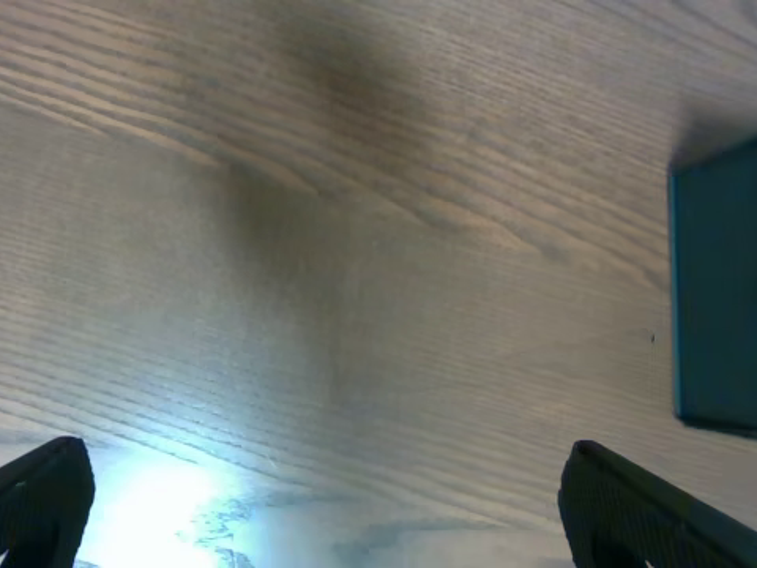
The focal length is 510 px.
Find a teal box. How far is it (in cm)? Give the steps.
Pixel: (745, 194)
Edge pixels: (745, 144), (745, 433)
Size in pixels = 433 - 144 = 289 px
True size ≈ 17.8 cm
Depth = focal length · true size / size in pixels = 510 · 17.8 / 289 = 31.4 cm
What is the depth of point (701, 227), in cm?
34.5
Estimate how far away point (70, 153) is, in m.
0.32
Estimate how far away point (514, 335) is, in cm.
34.7
